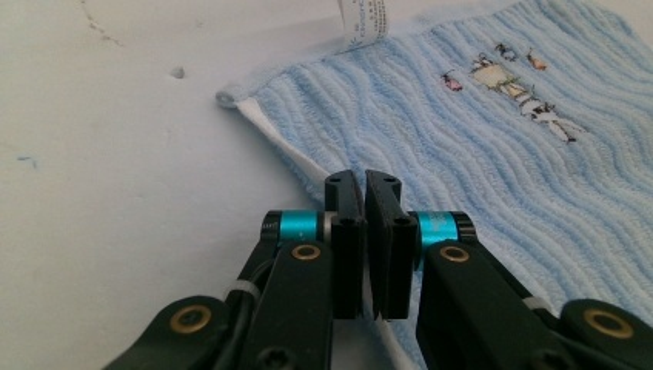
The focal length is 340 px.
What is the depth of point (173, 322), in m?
0.054
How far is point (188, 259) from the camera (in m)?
0.099
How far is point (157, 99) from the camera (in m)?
0.128
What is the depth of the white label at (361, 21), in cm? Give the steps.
Real span ~ 2.1 cm
Endpoints: (343, 24), (387, 17)
Span in the image = sqrt((387 - 343)**2 + (24 - 17)**2) = 45 px
Distance from the camera = focal length * real span / span in the image = 340 * 2.1 / 45 = 15.9 cm
